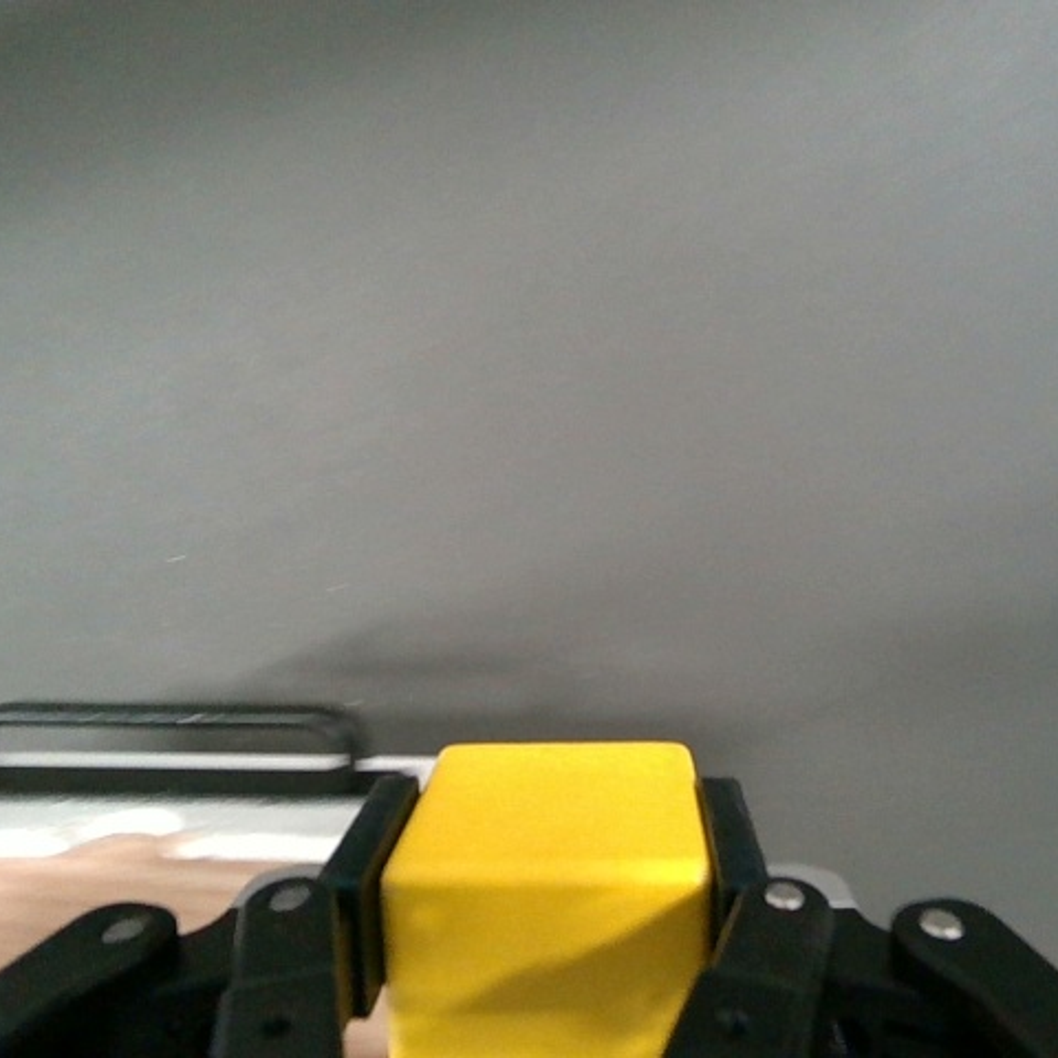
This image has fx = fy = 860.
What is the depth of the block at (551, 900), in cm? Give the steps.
Real size ≈ 4.6 cm
Edges: (382, 900), (708, 900)
Size in pixels = 708 - 382 = 326 px
Distance = focal length * real size / size in pixels = 860 * 4.6 / 326 = 12.1 cm
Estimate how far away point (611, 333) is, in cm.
45.7
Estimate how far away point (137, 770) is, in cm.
35.1
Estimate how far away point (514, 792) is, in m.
0.143
